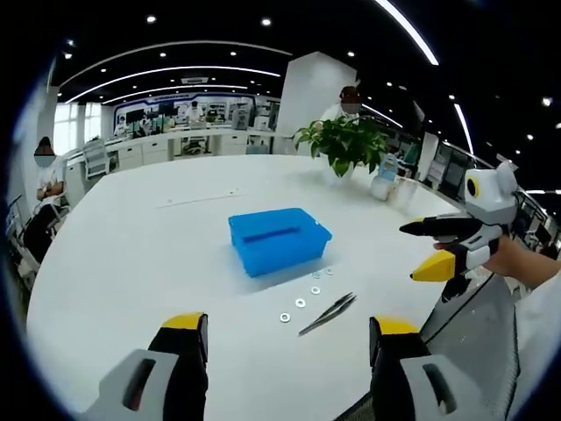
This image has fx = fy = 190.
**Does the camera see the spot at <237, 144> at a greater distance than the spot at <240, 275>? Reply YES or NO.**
YES

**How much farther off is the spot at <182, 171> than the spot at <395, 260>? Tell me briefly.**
30.1 cm farther.

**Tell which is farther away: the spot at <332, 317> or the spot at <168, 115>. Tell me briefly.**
It would be the spot at <168, 115>.

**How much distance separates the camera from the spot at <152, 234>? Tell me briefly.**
About 33.2 cm from the camera.

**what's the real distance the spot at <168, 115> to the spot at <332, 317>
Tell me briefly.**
Looks like 525.7 cm.

